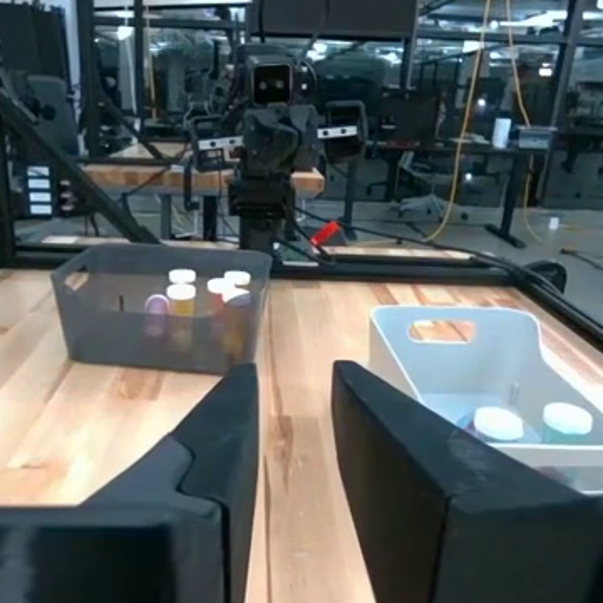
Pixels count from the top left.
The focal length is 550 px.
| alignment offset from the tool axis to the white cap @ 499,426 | 146 mm to the right, 142 mm down |
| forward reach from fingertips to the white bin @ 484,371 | 311 mm |
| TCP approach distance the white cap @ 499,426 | 201 mm |
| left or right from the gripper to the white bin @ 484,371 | Right |
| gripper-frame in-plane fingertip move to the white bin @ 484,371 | 183 mm to the right, 162 mm down |
